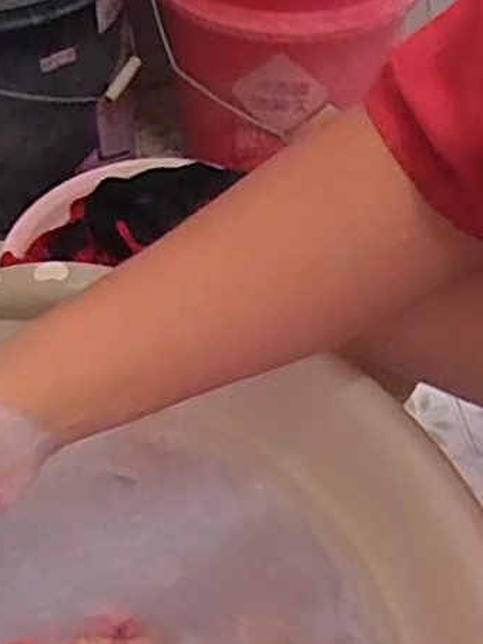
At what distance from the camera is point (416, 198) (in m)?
0.321

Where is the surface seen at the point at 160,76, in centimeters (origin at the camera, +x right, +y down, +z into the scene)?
(-12.5, -38.0, 124.9)

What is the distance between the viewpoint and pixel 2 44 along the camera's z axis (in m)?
0.814

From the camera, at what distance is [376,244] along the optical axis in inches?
12.70

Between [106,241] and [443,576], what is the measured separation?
1.896 feet

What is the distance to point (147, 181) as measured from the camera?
91.5 centimetres

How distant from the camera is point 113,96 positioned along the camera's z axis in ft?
3.150

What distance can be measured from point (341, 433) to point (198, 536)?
0.339 ft

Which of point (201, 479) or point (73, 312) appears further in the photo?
point (201, 479)

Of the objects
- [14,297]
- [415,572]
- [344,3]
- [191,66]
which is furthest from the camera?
[191,66]

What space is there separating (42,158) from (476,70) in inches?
30.82

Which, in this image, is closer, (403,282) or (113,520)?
(403,282)

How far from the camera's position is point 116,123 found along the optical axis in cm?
99.3

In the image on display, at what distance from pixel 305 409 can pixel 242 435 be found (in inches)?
2.21

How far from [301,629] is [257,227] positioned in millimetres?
224

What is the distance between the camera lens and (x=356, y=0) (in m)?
0.813

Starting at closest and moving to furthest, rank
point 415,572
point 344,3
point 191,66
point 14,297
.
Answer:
point 415,572
point 14,297
point 344,3
point 191,66

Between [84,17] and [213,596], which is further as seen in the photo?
[84,17]

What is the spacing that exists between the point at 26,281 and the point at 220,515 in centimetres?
16.6

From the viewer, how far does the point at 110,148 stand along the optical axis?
101.5cm

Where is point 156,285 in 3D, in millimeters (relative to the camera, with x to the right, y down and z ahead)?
(-33, -14, 315)

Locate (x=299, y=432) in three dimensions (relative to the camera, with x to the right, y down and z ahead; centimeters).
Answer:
(3.2, 6.0, 45.1)

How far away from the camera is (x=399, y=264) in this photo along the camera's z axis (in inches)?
13.08
